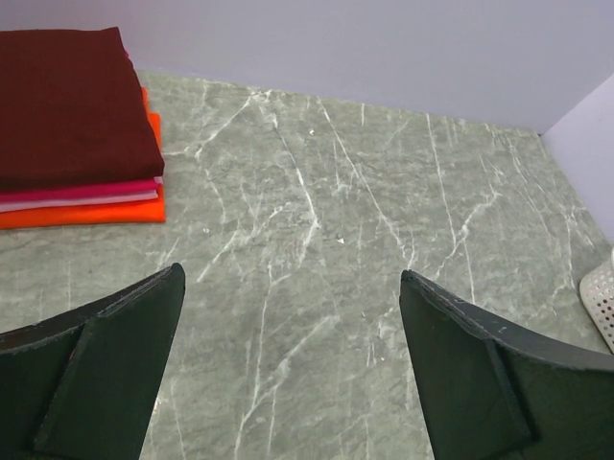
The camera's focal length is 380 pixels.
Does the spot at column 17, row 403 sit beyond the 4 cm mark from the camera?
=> yes
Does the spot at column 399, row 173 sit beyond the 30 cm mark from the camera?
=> yes
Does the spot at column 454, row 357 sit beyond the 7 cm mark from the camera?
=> yes
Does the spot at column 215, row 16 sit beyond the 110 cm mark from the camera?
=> no
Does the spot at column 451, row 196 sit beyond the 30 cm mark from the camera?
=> yes
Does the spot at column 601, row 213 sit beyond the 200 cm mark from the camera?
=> no
